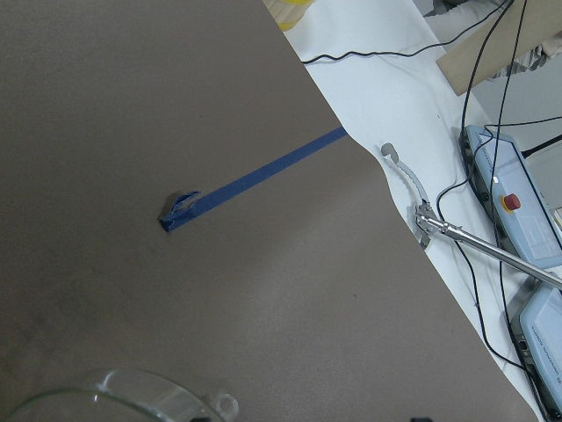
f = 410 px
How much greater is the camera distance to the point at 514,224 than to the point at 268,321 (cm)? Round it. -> ~47 centimetres
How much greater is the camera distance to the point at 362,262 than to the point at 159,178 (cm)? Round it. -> ~9 centimetres
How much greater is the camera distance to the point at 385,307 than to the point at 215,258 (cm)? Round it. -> ~8 centimetres
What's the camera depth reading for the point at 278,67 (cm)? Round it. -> ~38 centimetres
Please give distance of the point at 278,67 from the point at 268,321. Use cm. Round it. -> ~23 centimetres
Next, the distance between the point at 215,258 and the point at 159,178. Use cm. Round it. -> ~6 centimetres
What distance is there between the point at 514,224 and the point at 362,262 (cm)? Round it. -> ~53 centimetres
